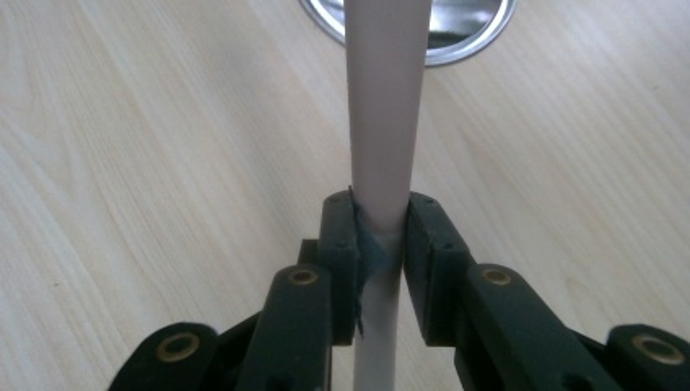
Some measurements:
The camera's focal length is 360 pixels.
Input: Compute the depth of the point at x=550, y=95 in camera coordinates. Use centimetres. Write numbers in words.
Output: Twenty-one centimetres.
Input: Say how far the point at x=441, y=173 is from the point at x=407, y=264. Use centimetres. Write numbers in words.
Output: Eleven centimetres.
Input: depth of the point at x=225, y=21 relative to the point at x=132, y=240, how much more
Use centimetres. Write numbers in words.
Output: Three centimetres.
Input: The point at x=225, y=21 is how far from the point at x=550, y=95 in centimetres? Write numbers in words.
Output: Twenty centimetres.
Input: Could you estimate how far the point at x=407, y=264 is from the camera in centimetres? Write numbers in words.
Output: Nine centimetres.
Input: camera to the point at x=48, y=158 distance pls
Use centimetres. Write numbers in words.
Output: Seventeen centimetres.
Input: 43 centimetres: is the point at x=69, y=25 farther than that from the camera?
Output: No.
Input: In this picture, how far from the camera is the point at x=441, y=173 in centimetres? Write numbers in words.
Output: Twenty centimetres.
